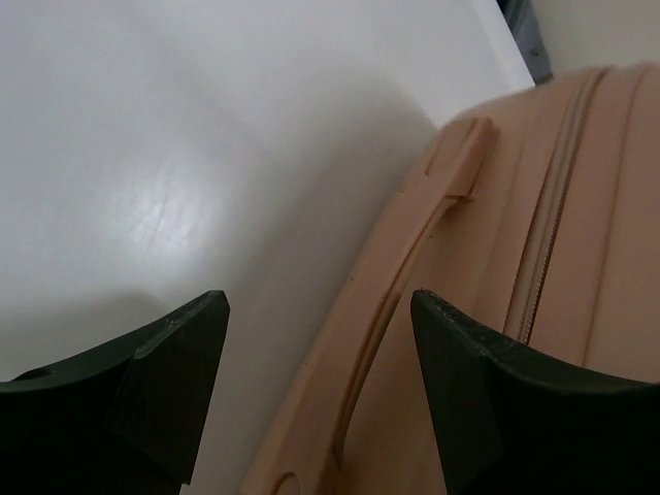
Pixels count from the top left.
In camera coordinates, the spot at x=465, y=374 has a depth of 0.089 m.
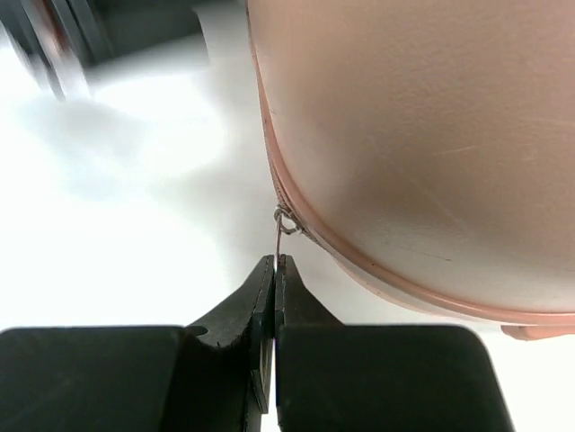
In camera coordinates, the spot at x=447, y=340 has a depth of 0.033 m.
